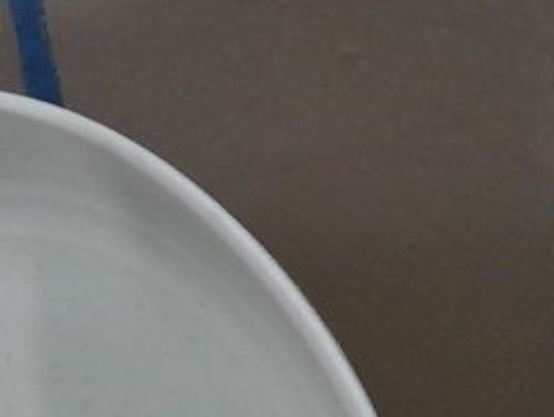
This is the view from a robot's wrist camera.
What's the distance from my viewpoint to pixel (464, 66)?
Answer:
199 millimeters.
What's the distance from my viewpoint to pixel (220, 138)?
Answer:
224 millimeters.
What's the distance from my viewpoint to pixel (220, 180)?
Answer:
224 millimeters.
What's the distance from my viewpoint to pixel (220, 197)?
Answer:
224 millimeters.
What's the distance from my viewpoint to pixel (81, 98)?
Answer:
239 millimeters.
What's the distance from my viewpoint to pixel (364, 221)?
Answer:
210 millimeters.
